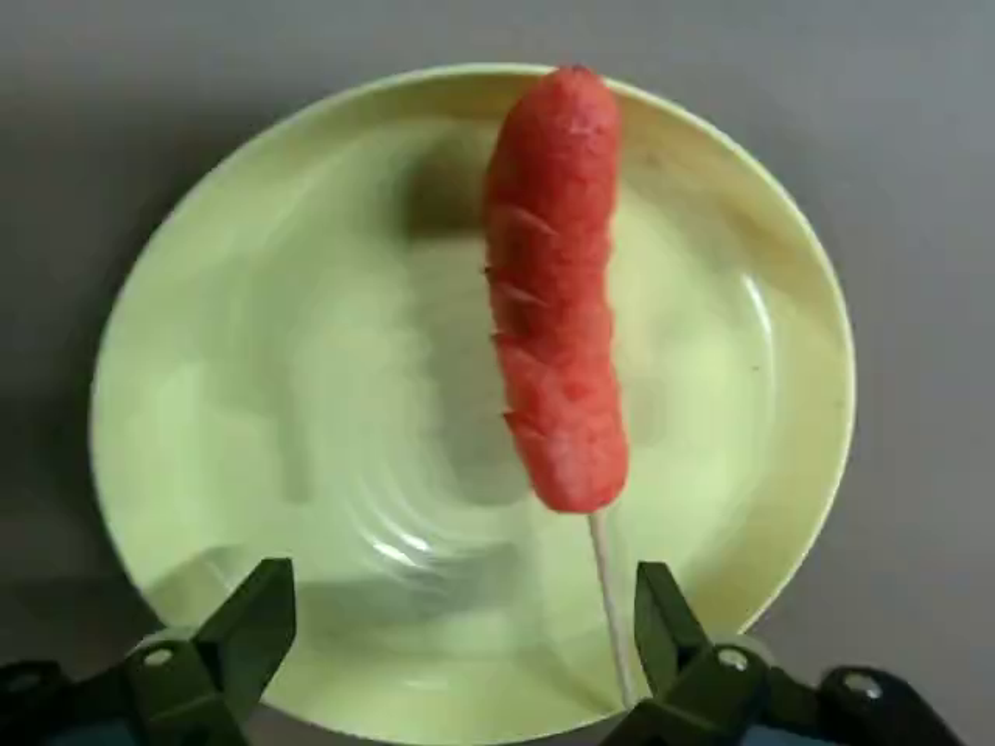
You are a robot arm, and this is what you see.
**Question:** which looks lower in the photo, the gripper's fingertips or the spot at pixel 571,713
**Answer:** The spot at pixel 571,713.

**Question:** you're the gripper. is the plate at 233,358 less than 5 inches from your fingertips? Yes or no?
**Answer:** Yes.

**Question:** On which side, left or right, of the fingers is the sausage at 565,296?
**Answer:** Right.

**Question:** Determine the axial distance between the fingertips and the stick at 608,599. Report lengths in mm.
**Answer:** 18 millimeters.

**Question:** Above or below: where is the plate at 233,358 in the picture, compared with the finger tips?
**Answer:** Above.

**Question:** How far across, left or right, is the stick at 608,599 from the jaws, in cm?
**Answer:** Right by 3.9 centimeters.

